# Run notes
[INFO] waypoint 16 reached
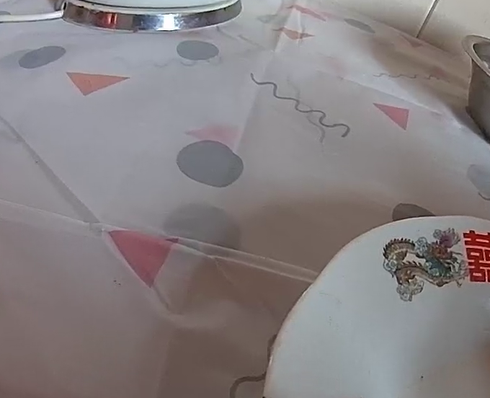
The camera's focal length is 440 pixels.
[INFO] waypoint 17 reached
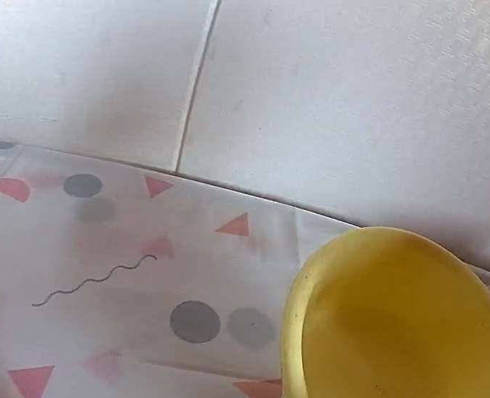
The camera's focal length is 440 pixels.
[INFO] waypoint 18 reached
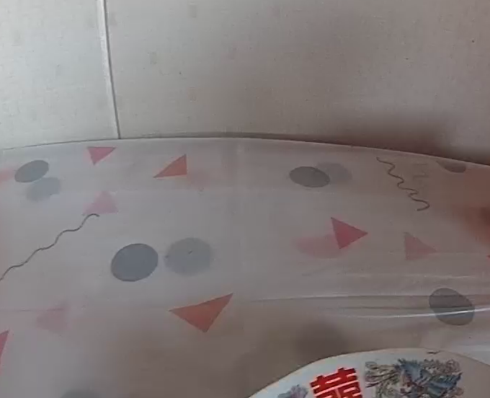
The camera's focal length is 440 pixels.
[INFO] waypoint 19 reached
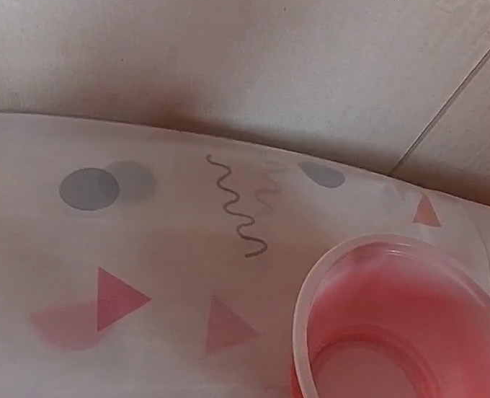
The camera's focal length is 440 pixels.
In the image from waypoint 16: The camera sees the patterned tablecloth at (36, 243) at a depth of fifteen centimetres.
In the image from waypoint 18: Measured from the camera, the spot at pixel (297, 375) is sixteen centimetres away.
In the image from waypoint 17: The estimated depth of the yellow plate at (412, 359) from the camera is seventeen centimetres.
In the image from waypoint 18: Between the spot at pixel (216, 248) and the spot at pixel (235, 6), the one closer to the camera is the spot at pixel (216, 248).
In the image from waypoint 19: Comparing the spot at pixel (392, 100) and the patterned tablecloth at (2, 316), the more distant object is the spot at pixel (392, 100).
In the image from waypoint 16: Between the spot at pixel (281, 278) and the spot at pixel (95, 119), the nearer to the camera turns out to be the spot at pixel (281, 278).
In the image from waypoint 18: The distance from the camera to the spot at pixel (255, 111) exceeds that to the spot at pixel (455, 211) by six centimetres.
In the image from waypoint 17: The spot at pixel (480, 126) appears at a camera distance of thirty-four centimetres.
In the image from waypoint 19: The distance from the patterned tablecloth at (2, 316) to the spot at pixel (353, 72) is twenty-four centimetres.
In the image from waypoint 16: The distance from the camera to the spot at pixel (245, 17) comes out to thirty-four centimetres.
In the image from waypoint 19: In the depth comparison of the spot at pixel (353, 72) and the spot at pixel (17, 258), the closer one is the spot at pixel (17, 258).
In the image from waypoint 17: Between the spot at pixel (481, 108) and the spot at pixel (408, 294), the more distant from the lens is the spot at pixel (481, 108).
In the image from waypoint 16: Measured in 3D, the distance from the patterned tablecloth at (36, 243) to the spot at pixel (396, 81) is twenty-seven centimetres.
